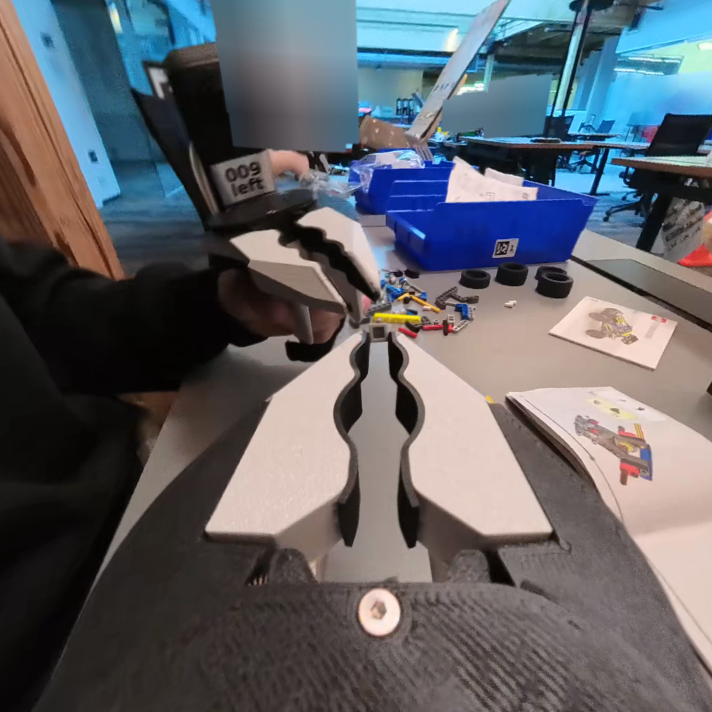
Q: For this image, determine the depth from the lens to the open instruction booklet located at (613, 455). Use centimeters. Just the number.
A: 21.3
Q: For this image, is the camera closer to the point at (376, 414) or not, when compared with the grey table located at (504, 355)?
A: Yes
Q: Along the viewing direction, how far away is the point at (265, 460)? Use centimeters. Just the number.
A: 7.8
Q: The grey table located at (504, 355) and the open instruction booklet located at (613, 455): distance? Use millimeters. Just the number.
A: 155
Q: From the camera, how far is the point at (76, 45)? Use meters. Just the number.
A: 4.096
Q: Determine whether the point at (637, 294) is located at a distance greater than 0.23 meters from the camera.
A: Yes
